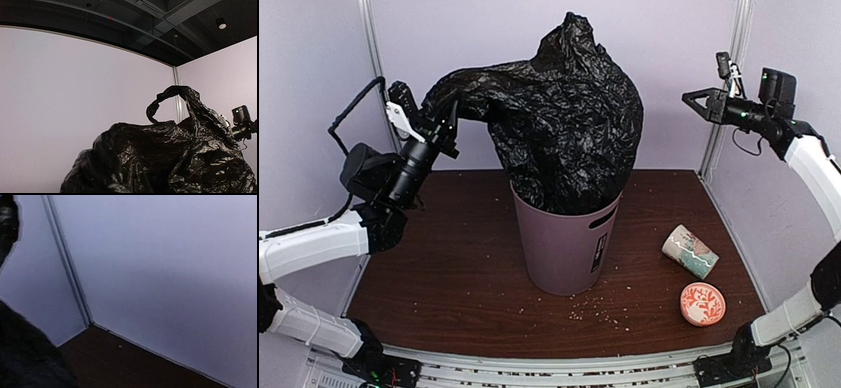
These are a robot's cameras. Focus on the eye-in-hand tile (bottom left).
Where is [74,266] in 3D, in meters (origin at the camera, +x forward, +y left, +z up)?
(1.026, 0.194, 0.092)

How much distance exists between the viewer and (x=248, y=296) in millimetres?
516

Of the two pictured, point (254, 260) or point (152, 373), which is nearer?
point (254, 260)

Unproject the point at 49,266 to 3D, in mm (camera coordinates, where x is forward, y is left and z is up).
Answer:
(998, 279, 88)

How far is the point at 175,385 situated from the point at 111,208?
0.483m

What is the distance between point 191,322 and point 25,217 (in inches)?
24.86

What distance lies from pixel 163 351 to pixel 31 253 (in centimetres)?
54.3

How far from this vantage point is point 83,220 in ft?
2.773

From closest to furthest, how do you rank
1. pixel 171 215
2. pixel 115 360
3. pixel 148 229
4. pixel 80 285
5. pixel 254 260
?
1. pixel 254 260
2. pixel 171 215
3. pixel 148 229
4. pixel 115 360
5. pixel 80 285

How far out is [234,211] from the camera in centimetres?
45.9

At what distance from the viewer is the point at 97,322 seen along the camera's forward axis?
3.593 ft

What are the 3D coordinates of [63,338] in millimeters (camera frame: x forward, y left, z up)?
(1049, 243, -173)

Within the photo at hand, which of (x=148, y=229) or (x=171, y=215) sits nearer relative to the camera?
(x=171, y=215)

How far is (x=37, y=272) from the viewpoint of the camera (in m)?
0.967

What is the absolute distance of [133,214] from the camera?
0.662 meters

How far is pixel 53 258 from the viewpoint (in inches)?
39.44

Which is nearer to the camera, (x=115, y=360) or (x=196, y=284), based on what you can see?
(x=196, y=284)

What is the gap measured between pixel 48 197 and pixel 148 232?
454mm

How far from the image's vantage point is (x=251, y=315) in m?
0.528

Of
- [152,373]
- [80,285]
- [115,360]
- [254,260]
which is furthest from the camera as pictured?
[80,285]

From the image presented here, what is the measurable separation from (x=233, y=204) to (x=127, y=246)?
334mm

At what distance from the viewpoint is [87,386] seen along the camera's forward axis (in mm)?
786

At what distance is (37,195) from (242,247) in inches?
28.09
